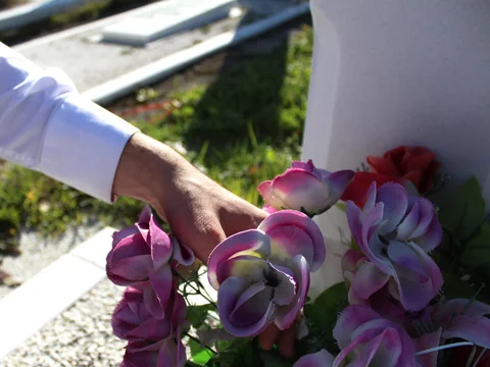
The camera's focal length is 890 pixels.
the pink flower at (265, 272) est. width (cm) ... 10.5
